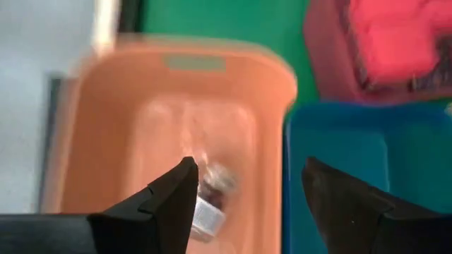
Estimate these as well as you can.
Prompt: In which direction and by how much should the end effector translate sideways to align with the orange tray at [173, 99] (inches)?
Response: Around 2.6 in to the left.

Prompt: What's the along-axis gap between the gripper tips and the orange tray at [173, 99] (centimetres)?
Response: 12.9 cm from the fingertips.

